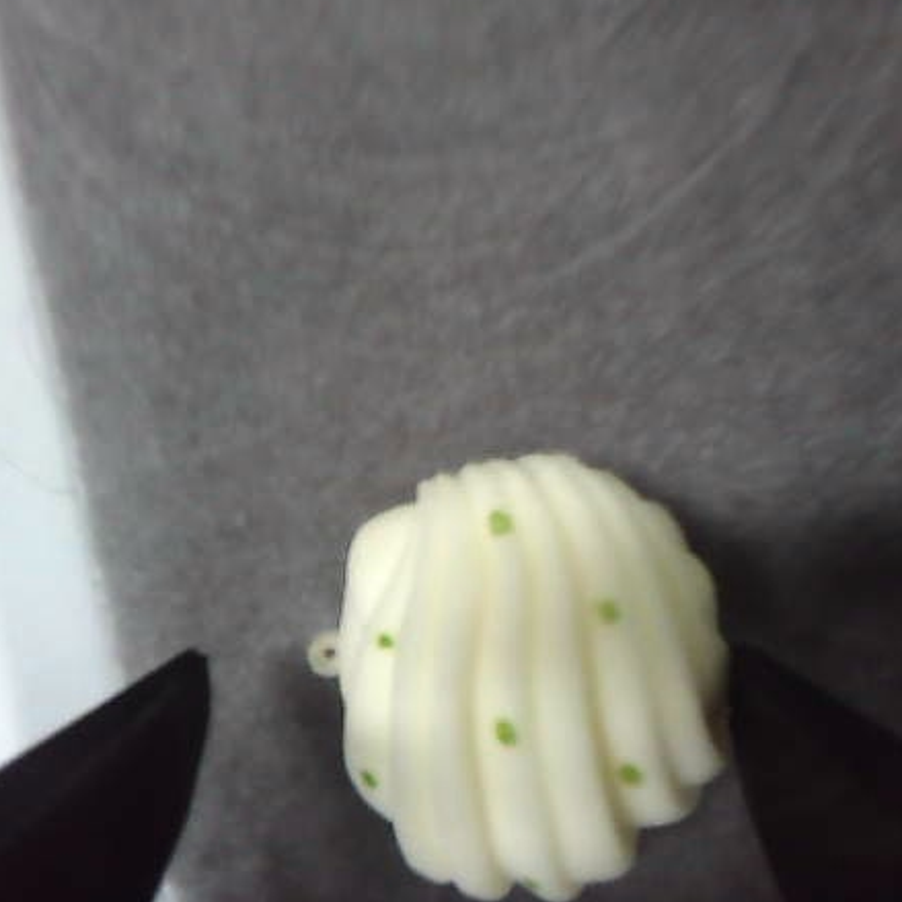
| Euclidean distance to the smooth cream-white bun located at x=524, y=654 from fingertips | 1.4 centimetres |
